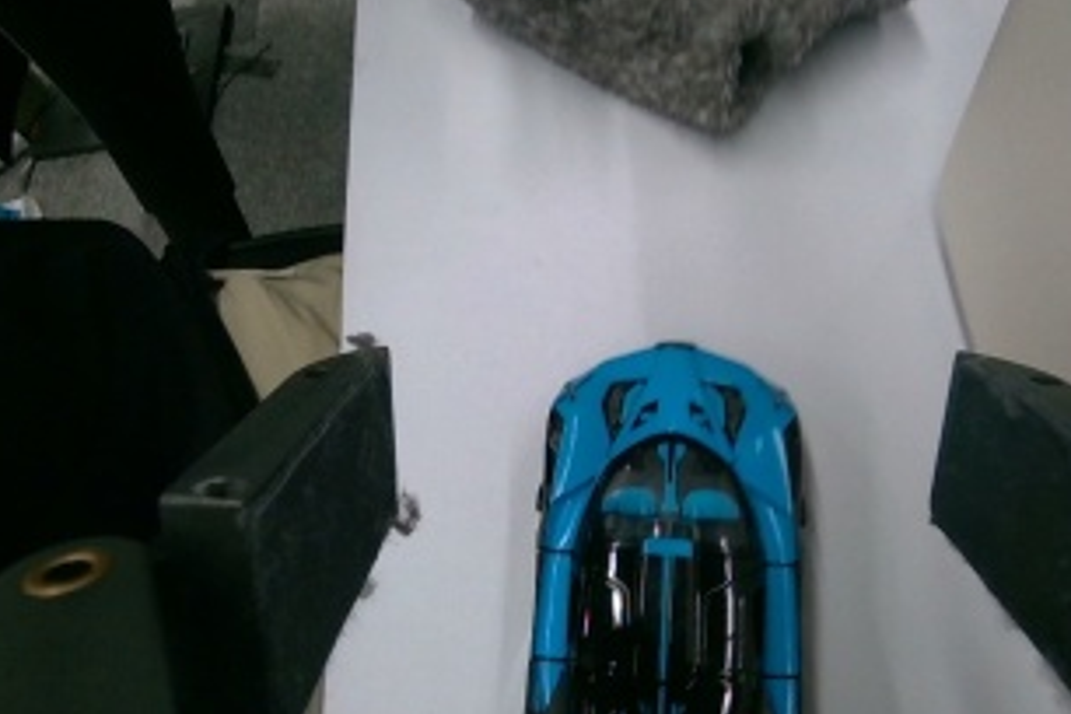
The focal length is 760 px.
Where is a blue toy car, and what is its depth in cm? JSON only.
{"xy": [666, 670], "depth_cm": 16.5}
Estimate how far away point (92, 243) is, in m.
0.38
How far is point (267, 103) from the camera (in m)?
1.23
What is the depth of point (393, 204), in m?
0.27
